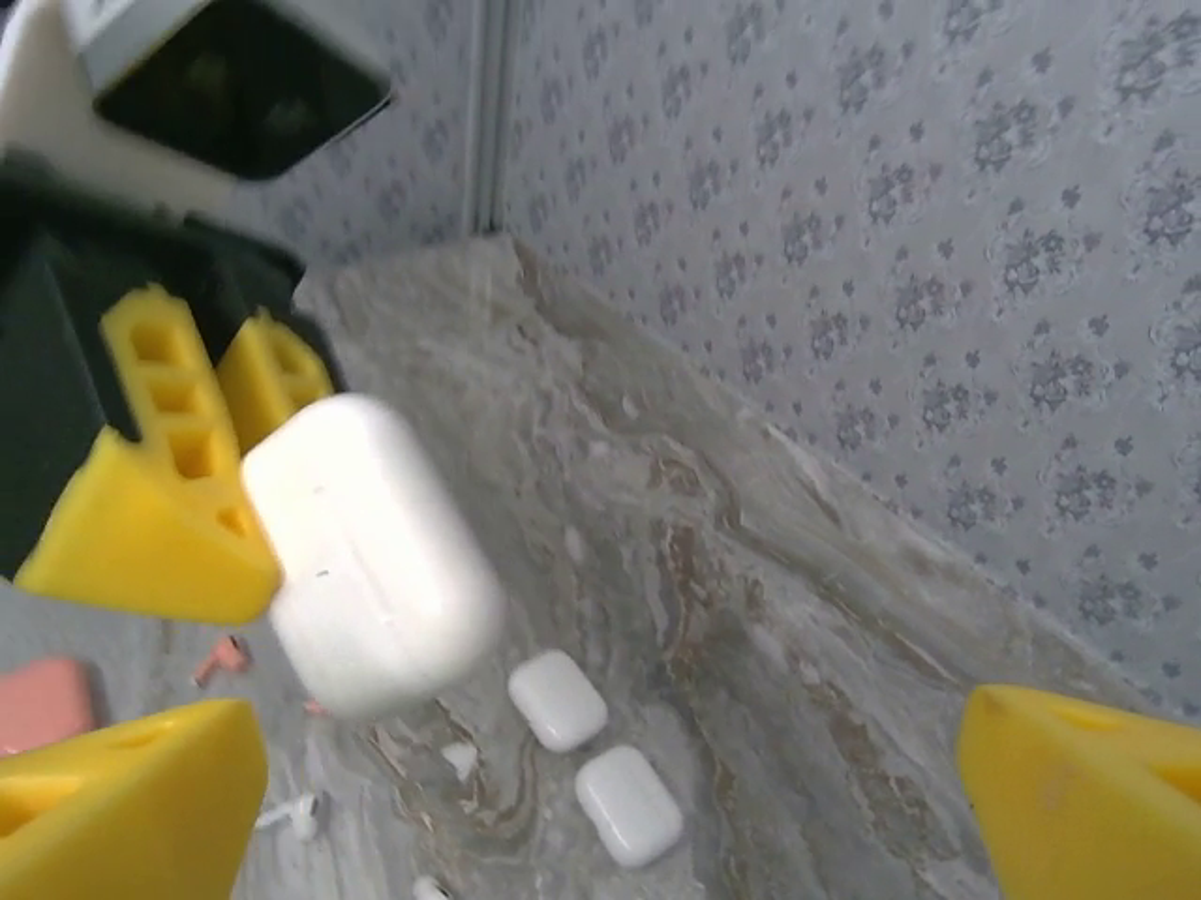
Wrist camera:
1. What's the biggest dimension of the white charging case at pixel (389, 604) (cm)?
around 5.6 cm
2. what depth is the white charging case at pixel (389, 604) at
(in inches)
around 5.0 in
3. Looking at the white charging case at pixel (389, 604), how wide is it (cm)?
around 3.8 cm
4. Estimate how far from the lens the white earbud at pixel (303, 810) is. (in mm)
around 369 mm
